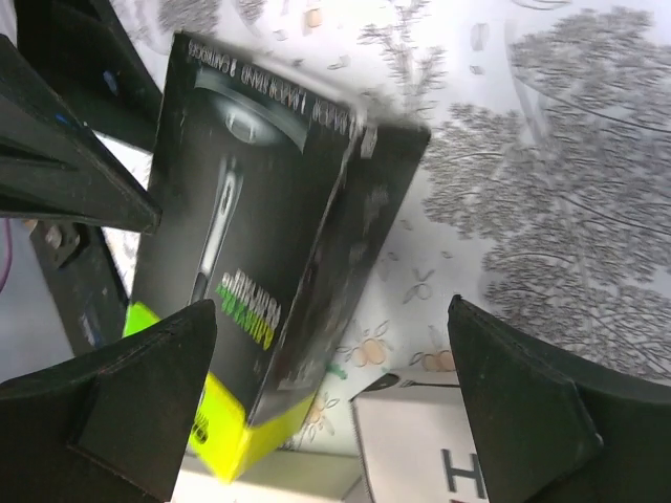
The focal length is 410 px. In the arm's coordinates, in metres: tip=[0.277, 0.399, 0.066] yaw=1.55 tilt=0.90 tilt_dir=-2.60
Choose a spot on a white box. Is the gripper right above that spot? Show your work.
White box: pixel (413, 430)
Where the gripper would land: (389, 286)
Error right in the image ≈ 0.027 m
Error up in the image ≈ -0.045 m
Image right, in the arm's axes = (cos(yaw), sin(yaw)) = (cos(1.55), sin(1.55)) = (0.021, 1.000)
Image up, in the arm's axes = (-sin(yaw), cos(yaw)) = (-1.000, 0.021)
Move = error right × image right + error up × image up = 0.027 × (0.021, 1.000) + (-0.045) × (-1.000, 0.021) = (0.046, 0.026) m
Goal = tip + move = (0.277, 0.399) + (0.046, 0.026) = (0.323, 0.425) m
Distance to move = √(0.046² + 0.026²) = 0.053 m
Lined up (within 0.02 m)? 0.053 ≥ 0.02, so no
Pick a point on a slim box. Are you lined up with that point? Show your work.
Slim box: pixel (278, 215)
Where the gripper would land: (389, 286)
Error right in the image ≈ -0.016 m
Error up in the image ≈ 0.034 m
Image right, in the arm's axes = (cos(yaw), sin(yaw)) = (cos(1.55), sin(1.55)) = (0.021, 1.000)
Image up, in the arm's axes = (-sin(yaw), cos(yaw)) = (-1.000, 0.021)
Move = error right × image right + error up × image up = -0.016 × (0.021, 1.000) + 0.034 × (-1.000, 0.021) = (-0.034, -0.015) m
Goal = tip + move = (0.277, 0.399) + (-0.034, -0.015) = (0.243, 0.384) m
Distance to move = √((-0.034)² + (-0.015)²) = 0.037 m
Lined up (within 0.02 m)? 0.037 ≥ 0.02, so no
